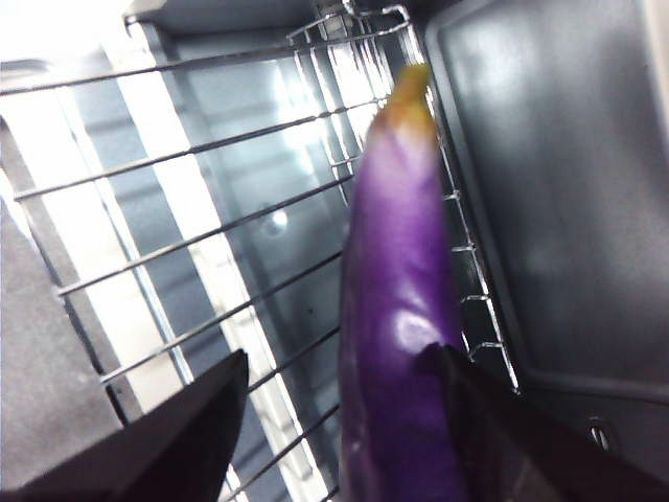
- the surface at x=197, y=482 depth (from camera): 9.0 cm.
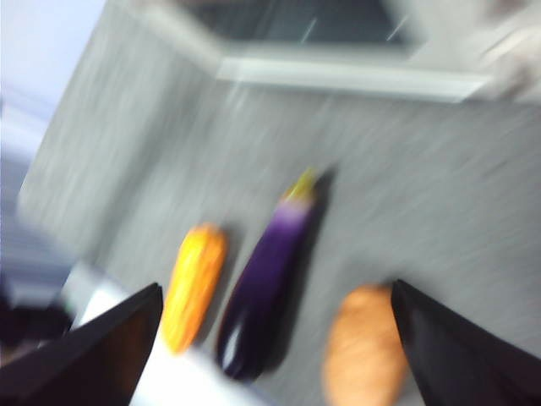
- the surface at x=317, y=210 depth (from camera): 36.4 cm.
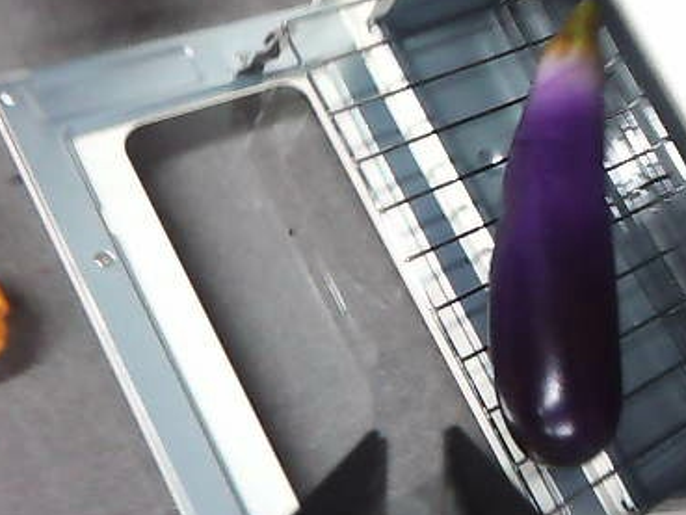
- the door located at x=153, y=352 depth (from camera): 34.2 cm.
